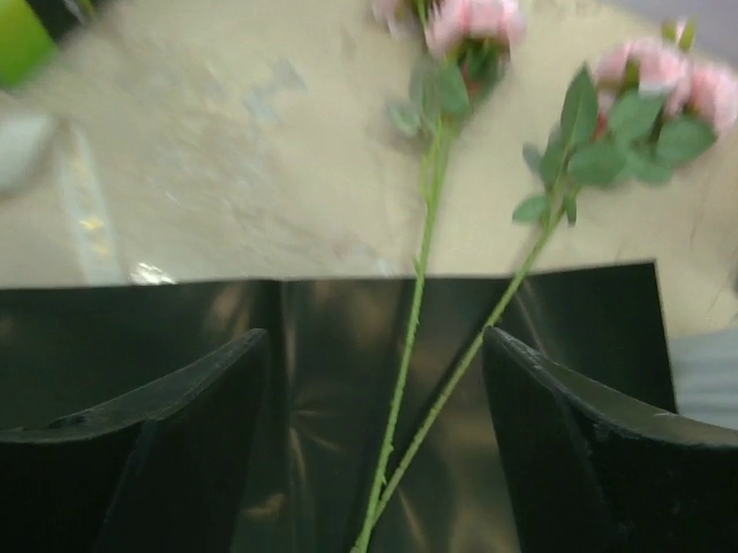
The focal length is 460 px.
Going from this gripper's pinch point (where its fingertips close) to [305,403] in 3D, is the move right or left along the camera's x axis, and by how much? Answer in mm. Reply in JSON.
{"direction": "left", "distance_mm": 46}

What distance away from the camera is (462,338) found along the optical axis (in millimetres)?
322

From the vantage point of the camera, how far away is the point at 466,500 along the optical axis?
0.961 feet

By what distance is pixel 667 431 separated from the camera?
0.218 ft

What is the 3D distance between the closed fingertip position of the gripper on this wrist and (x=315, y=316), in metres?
0.164

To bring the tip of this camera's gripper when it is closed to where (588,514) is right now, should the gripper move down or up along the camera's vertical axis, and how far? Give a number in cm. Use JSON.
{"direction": "down", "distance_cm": 2.1}

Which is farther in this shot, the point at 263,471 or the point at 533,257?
the point at 533,257

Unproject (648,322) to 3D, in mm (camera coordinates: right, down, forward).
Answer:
(175, 25, 291)

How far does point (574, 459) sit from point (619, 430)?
1.6 cm

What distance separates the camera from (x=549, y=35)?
0.416 m

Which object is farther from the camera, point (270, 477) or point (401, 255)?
point (401, 255)

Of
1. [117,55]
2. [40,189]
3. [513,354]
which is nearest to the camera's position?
[513,354]

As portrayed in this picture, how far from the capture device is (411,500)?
28.7 centimetres

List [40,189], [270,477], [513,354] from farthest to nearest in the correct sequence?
1. [40,189]
2. [270,477]
3. [513,354]

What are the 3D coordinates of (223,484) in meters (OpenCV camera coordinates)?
(-0.037, 0.048, 0.108)

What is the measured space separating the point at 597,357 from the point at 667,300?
0.314 ft

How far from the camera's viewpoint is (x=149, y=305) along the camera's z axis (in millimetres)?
291

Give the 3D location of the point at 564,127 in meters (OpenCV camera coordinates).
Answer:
(0.141, -0.119, 0.342)

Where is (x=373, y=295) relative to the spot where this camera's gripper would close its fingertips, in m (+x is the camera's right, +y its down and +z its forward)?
(-0.002, -0.010, 0.170)

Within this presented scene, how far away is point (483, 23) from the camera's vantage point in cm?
33.9

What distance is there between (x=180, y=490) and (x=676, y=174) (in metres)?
0.456

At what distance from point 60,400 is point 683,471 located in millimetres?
314

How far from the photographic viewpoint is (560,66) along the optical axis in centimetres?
40.9

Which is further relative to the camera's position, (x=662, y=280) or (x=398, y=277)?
(x=662, y=280)

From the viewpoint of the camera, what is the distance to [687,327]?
1.181 feet

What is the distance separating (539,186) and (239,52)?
26.3 centimetres
